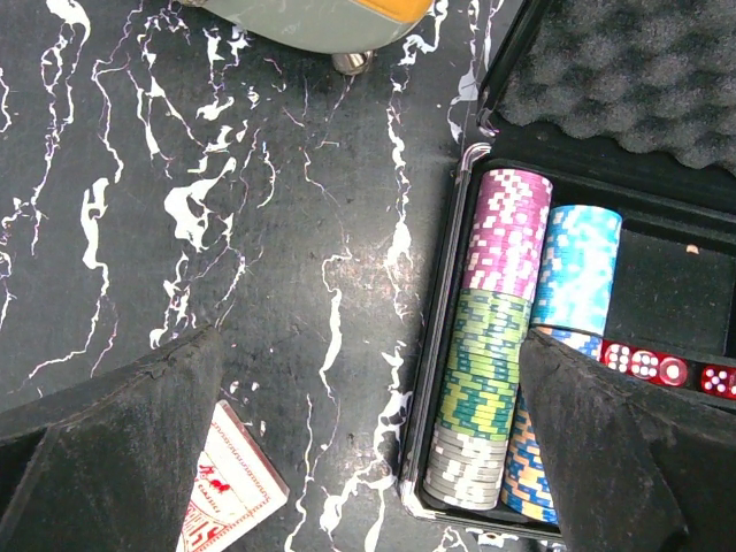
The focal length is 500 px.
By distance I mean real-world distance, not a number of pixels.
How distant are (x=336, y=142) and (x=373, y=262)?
0.08m

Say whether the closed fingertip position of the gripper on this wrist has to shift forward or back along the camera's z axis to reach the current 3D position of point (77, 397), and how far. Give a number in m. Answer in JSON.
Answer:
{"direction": "back", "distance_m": 0.058}

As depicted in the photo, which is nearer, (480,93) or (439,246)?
(480,93)

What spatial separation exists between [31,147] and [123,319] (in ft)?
0.37

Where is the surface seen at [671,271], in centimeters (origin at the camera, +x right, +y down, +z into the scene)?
(19.2, -0.2, 30.9)

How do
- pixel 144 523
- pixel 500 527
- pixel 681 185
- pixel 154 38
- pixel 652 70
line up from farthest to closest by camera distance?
pixel 154 38, pixel 681 185, pixel 500 527, pixel 652 70, pixel 144 523

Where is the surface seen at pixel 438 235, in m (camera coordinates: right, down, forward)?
(0.044, -0.025, 0.304)

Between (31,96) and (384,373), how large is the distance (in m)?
0.26

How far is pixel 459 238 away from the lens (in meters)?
0.28

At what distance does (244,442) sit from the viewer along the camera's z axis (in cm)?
26.6

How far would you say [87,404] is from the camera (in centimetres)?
8.7

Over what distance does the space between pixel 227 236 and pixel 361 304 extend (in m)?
0.09

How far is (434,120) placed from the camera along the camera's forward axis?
0.31m

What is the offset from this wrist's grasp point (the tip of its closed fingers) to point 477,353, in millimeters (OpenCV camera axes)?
(56, 21, 105)

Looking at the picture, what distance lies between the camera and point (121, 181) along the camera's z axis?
28.9 cm

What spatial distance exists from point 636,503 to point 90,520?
9.1cm

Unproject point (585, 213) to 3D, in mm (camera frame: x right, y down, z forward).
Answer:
(118, -34, 265)

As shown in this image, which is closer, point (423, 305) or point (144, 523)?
point (144, 523)

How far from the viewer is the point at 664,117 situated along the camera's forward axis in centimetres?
25.4

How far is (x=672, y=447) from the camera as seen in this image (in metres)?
0.07

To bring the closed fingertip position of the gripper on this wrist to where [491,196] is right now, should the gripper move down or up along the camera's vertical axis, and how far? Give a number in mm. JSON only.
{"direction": "up", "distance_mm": 62}

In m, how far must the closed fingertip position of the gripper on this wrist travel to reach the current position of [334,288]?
0.15

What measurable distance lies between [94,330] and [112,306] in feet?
0.05

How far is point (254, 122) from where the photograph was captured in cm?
29.9

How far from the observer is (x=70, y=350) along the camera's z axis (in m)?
0.28

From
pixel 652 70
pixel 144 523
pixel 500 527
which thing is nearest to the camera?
pixel 144 523

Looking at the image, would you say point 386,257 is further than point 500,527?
Yes
